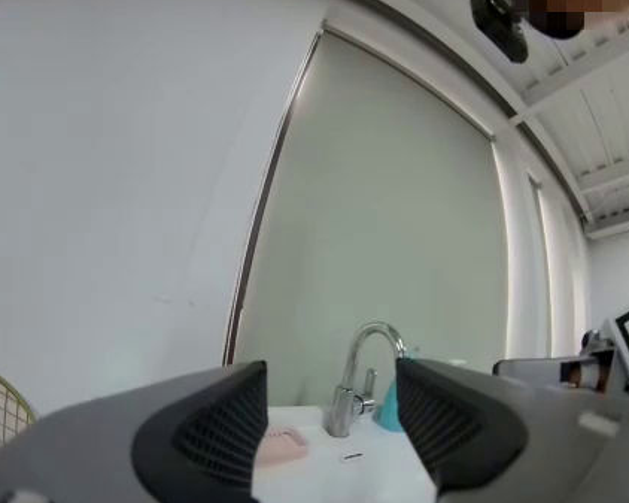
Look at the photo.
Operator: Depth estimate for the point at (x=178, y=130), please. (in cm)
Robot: Approx. 46.2cm
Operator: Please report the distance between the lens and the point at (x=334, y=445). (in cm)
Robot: Approx. 35.6cm
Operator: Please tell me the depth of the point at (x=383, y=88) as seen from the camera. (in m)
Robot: Approx. 1.027m
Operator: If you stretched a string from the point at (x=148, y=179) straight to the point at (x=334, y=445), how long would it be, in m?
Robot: Approx. 0.665m
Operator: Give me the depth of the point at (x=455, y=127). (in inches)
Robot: Approx. 48.5in
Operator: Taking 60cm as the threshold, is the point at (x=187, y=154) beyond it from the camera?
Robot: No
